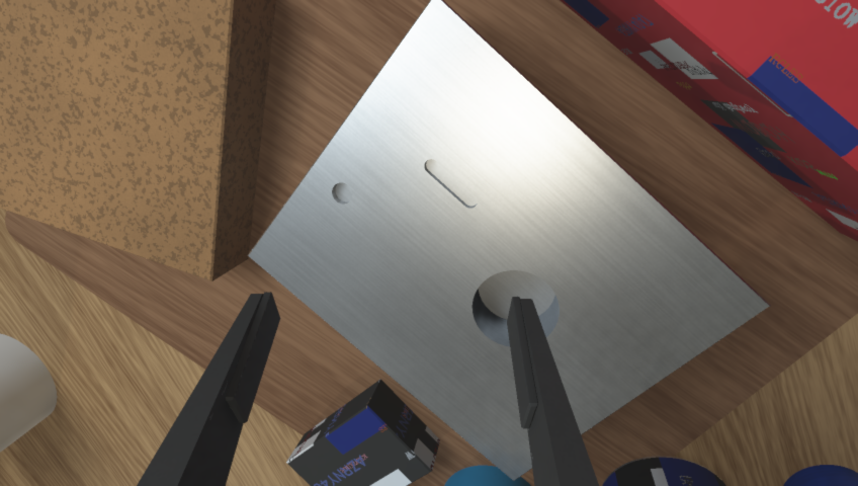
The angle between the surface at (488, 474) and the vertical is 8 deg.
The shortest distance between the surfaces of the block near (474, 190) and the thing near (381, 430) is 49 mm.
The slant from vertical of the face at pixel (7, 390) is 3 deg.
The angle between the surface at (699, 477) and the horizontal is 90 deg.
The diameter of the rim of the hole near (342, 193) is 8 mm.
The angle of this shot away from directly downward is 23 deg.
